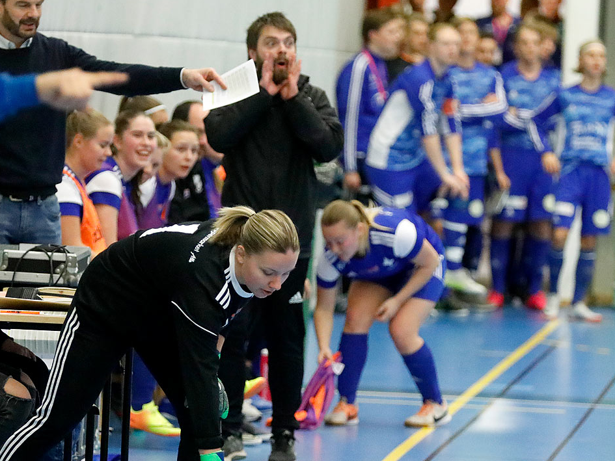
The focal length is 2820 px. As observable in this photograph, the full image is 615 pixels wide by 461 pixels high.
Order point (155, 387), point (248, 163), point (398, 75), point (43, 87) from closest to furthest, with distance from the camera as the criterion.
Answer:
point (43, 87) → point (248, 163) → point (155, 387) → point (398, 75)

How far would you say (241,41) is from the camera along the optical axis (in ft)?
72.0

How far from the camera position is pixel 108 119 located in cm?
1488

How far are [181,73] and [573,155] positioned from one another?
13597 millimetres

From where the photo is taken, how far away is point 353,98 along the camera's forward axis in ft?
76.1

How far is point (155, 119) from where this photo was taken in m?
16.9

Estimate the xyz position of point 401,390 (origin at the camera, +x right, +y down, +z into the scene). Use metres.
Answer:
(0.60, 1.02, 17.86)

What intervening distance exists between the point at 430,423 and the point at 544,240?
10.5 meters

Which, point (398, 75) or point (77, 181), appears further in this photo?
point (398, 75)

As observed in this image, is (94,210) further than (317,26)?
No

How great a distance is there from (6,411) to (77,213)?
305 cm

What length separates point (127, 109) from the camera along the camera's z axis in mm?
14627

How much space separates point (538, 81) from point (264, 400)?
8867 mm

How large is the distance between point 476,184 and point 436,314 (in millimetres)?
1242

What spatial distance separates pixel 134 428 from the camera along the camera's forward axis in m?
15.0

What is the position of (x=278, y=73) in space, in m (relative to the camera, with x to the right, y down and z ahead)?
(-0.13, -0.72, 12.88)

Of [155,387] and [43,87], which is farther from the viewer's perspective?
[155,387]

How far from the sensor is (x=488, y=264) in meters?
30.6

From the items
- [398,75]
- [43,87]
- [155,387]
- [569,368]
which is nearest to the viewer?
[43,87]

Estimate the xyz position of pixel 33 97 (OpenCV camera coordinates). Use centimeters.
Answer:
(-58, -28, 598)

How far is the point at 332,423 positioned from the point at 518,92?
10.1 meters

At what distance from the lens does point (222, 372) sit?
1295cm

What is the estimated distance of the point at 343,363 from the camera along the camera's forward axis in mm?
15882
